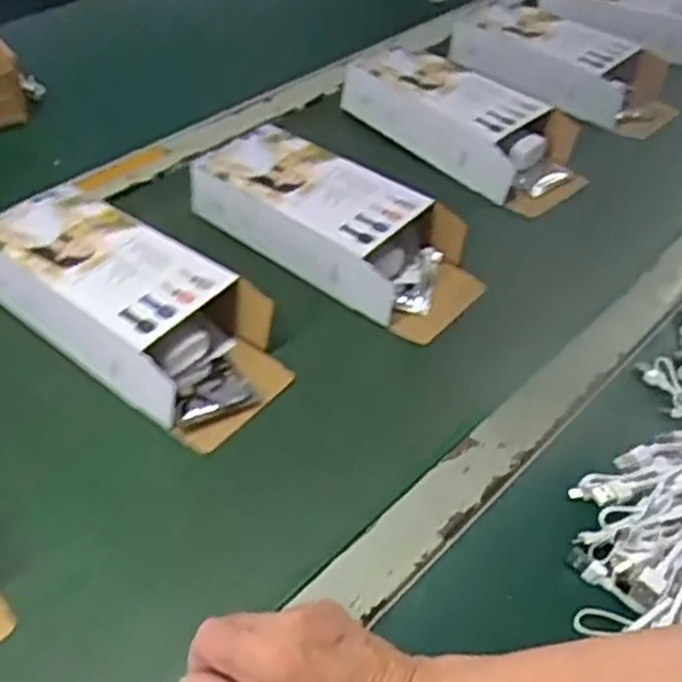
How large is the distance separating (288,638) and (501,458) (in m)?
0.21

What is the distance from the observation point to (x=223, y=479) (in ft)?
1.79

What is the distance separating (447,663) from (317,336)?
0.27 meters

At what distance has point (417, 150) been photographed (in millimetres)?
810

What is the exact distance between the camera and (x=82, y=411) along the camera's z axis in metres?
0.56

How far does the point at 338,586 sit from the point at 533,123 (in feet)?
1.60

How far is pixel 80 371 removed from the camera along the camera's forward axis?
576mm

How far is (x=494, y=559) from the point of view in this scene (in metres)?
0.48

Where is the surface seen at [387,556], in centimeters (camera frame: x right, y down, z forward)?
(2.7, 12.6, 47.2)

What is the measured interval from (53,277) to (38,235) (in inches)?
2.04

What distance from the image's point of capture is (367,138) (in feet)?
2.74

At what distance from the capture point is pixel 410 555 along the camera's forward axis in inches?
18.81

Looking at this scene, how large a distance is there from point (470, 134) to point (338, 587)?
46.4cm

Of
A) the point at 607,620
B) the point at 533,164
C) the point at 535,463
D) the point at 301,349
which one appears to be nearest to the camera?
the point at 607,620

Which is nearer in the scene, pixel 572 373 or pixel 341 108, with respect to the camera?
pixel 572 373

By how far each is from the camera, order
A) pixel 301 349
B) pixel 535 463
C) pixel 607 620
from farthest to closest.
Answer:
pixel 301 349
pixel 535 463
pixel 607 620

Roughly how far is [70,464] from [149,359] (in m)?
0.09

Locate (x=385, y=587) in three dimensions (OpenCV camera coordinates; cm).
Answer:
(2.6, 14.2, 46.4)

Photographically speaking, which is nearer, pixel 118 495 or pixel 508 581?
pixel 508 581

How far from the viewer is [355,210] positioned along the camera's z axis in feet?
2.11

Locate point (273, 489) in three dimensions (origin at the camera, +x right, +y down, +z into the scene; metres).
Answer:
(-0.047, 0.103, 0.557)

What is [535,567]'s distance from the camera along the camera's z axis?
18.67 inches

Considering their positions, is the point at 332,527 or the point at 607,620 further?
the point at 332,527
